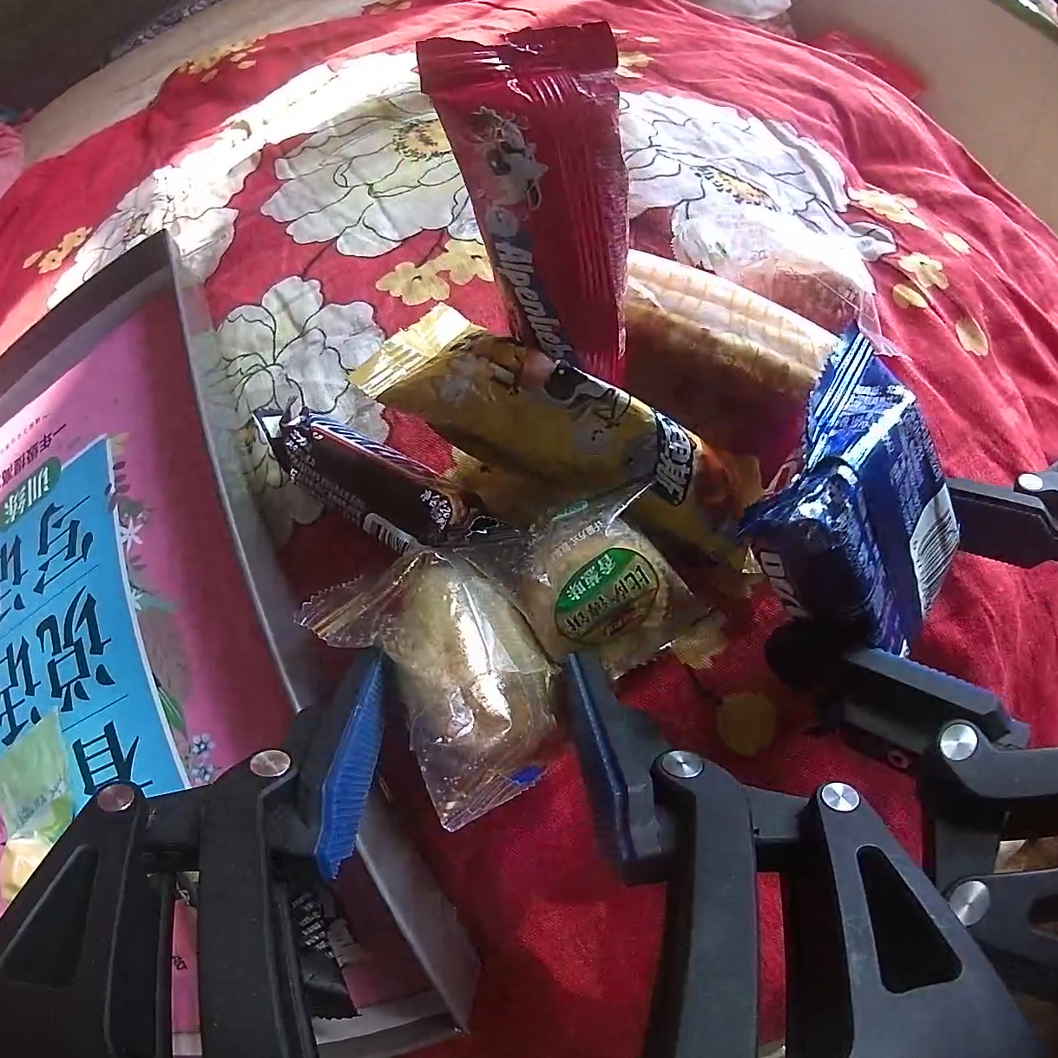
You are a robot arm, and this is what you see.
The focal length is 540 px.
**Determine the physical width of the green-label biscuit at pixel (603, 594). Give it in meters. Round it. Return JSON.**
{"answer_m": 0.03}

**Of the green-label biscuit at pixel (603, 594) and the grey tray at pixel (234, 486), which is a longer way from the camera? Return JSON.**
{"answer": "grey tray"}

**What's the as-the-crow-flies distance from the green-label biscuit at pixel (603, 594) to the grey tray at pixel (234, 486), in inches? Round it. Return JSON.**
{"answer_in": 4}

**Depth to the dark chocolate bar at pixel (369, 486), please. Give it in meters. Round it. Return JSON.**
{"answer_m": 0.13}

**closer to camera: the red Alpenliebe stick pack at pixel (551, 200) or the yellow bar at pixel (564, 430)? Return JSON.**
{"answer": "red Alpenliebe stick pack"}

